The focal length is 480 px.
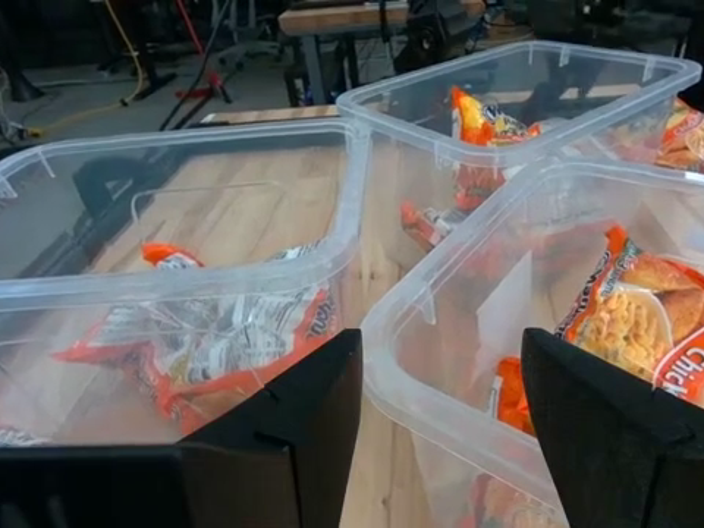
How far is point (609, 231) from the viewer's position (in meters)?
0.251

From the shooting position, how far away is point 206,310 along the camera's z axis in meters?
0.227

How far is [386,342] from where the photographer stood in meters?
0.166

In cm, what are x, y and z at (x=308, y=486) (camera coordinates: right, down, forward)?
(-0.6, 3.1, 6.6)

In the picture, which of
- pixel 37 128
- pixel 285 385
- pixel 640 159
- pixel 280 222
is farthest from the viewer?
pixel 37 128

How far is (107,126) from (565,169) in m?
3.975

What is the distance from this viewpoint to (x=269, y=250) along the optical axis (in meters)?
0.514

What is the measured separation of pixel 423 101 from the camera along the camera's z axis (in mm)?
432

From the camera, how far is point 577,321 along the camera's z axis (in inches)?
8.73

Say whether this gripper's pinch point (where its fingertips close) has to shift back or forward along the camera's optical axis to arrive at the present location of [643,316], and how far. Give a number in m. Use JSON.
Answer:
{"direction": "forward", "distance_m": 0.097}

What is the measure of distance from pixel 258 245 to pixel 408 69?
12.33 inches

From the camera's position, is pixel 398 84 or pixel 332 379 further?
pixel 398 84

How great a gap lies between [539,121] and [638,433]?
497 millimetres

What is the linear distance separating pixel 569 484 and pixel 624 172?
208mm

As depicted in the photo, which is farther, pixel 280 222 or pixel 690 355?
pixel 280 222

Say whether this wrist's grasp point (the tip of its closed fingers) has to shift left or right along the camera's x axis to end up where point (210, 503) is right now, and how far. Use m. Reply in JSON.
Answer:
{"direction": "left", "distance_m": 0.032}

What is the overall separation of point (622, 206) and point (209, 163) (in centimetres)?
30.0

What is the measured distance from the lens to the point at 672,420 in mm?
60

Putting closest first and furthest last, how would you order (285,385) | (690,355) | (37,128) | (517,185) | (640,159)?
(285,385)
(690,355)
(517,185)
(640,159)
(37,128)

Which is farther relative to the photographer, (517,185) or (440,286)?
(517,185)

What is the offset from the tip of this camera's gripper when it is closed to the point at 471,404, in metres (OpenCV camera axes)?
(0.043, 0.054, 0.139)

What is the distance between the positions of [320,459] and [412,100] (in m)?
0.399

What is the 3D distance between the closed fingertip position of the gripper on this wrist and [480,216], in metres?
0.129

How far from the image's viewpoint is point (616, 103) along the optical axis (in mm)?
311

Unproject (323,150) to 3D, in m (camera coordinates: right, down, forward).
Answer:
(-0.021, -0.087, 0.370)

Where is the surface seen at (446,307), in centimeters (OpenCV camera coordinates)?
(4.1, 1.8, 20.0)

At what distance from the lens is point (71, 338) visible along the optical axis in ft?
0.776
